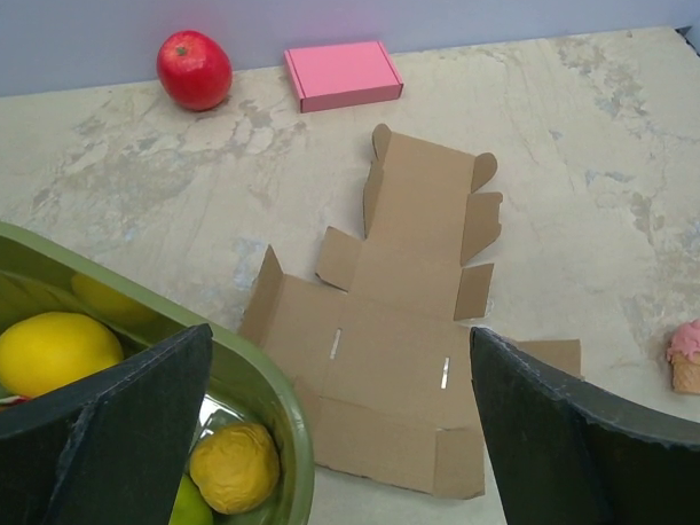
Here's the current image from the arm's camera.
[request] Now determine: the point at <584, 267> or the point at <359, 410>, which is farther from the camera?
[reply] Of the point at <584, 267> and the point at <359, 410>, the one sitting further away is the point at <584, 267>.
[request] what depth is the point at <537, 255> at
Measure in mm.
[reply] Along the camera's viewing axis, the point at <537, 255> is 479 mm out.
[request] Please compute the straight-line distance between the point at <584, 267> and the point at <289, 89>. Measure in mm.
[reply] The actual distance between the point at <584, 267> and the point at <289, 89> is close to 402 mm.
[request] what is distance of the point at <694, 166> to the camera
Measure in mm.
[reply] The point at <694, 166> sits 570 mm from the camera.
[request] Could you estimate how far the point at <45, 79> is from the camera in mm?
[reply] In this image, the depth of the point at <45, 79> is roughly 490 mm.
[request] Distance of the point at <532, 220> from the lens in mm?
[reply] The point at <532, 220> is at a depth of 500 mm.
